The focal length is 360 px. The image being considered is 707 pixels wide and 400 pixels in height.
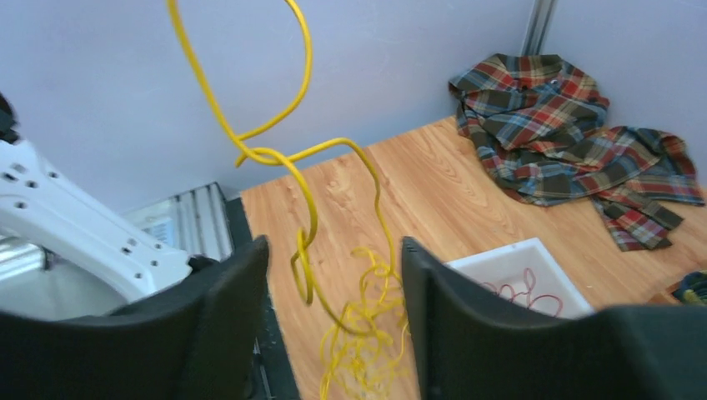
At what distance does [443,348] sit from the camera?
0.264 ft

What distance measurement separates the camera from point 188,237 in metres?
0.616

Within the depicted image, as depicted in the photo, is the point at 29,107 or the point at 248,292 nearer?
the point at 248,292

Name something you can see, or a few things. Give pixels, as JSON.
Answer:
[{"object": "yellow cable", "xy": [313, 210]}]

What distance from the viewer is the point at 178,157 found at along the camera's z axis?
644 millimetres

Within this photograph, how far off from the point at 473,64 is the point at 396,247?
1.485 ft

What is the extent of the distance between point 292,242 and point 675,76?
0.668 meters

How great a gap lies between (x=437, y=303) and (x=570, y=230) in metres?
0.566

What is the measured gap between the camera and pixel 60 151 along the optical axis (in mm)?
559

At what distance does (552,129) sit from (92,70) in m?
0.739

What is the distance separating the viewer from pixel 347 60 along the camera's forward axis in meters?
0.643

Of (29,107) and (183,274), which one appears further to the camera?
(29,107)

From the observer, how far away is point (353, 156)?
720mm

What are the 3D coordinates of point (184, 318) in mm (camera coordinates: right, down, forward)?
(-33, 24, 70)

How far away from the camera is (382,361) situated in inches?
17.79

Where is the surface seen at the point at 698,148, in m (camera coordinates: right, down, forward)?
(0.559, -0.079, 0.571)

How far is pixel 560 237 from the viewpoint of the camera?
1.787 feet

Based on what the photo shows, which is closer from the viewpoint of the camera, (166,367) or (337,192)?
(166,367)
